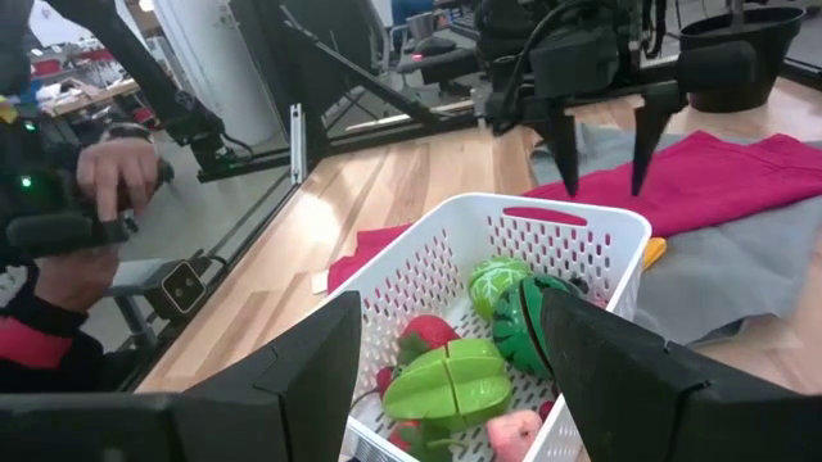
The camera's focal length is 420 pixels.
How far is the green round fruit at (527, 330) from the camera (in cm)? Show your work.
True size ≈ 5.9 cm
Edge pixels: (514, 365), (549, 277)
Apparent size = √((549 − 514)² + (365 − 277)²) = 95 px
Distance = focal length × true size / apparent size = 420 × 5.9 / 95 = 26.1 cm
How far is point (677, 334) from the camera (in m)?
0.27
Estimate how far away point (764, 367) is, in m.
0.24
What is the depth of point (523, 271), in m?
0.29
